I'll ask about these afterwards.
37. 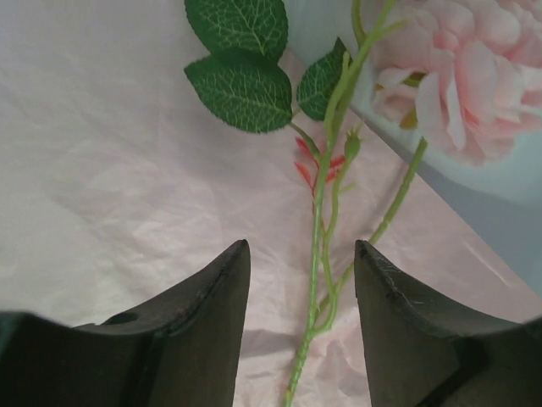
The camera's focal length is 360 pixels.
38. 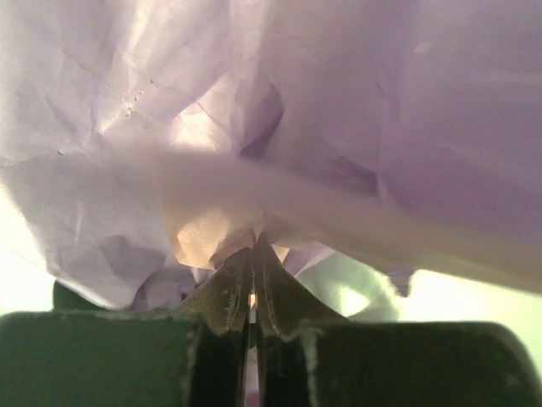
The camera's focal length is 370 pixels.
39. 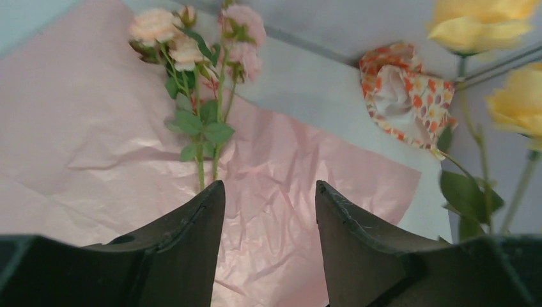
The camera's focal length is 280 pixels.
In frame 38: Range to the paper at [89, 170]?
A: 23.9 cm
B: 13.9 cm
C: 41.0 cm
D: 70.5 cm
A

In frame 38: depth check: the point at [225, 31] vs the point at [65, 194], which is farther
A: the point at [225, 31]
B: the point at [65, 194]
B

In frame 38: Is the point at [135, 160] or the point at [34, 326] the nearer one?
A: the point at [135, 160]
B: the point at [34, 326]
B

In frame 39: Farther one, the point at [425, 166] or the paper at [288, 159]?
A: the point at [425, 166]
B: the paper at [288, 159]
A

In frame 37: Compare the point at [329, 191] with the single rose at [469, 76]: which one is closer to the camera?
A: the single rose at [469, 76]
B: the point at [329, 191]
A

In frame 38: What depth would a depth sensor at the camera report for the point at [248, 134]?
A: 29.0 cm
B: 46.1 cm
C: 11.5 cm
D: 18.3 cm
D

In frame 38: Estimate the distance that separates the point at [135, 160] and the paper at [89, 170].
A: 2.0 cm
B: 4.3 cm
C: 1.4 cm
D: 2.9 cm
B

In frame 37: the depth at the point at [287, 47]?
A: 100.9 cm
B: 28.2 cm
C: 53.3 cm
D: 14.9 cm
D

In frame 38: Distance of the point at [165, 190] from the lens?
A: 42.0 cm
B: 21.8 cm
B

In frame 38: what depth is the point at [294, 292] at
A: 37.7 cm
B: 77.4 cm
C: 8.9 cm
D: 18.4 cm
C

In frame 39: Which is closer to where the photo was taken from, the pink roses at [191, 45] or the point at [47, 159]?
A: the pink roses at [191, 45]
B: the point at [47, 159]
B

